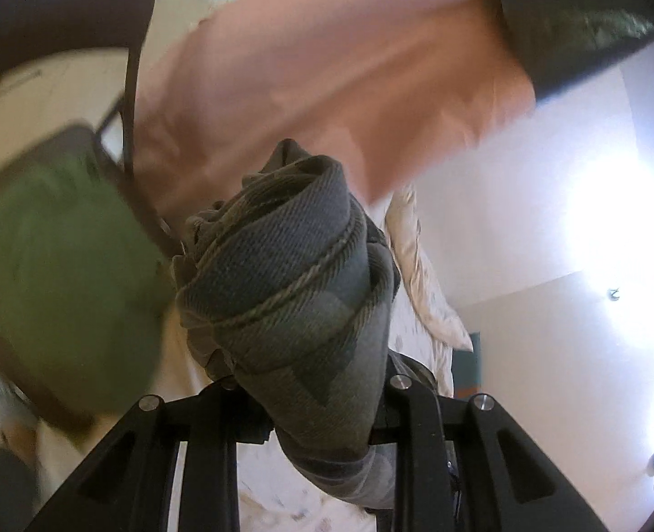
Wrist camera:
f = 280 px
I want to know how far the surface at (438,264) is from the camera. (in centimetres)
I'd say 182 centimetres.
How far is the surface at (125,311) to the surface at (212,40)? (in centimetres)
Just about 46 centimetres.
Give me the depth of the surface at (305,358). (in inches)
Close to 2 inches.
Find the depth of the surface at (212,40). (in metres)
It's roughly 0.34 metres from the lens.
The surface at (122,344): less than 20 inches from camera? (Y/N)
Y
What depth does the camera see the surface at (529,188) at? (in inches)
It's 51 inches away.
